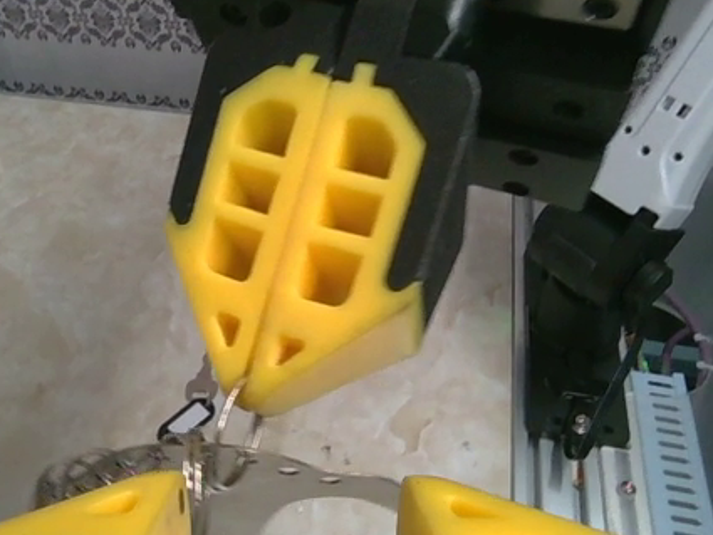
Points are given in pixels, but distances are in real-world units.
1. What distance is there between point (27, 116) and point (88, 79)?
0.114 m
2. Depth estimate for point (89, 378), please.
0.505 m
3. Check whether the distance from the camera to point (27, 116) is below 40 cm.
nope
